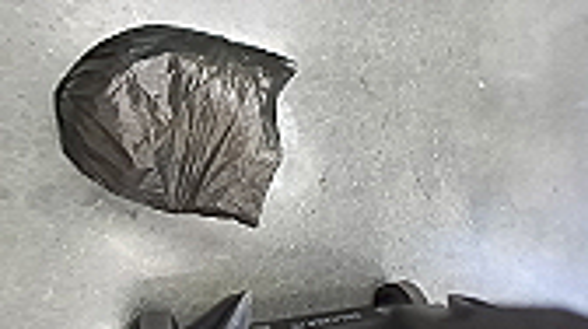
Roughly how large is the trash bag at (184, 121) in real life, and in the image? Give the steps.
True size ≈ 30.3 cm
Edge pixels: (56, 99), (276, 137)
Size in the image = √((276 − 56)² + (137 − 99)²) = 223 px
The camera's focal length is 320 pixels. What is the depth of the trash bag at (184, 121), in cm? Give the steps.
Depth = focal length × true size ÷ size in the image = 320 × 30.3 ÷ 223 = 43.5 cm
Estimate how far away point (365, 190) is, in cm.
85.7
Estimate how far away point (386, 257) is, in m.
0.89
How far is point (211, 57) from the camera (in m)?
0.46
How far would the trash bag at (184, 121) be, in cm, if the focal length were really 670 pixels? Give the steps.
Depth = focal length × true size ÷ size in the image = 670 × 30.3 ÷ 223 = 91.0 cm
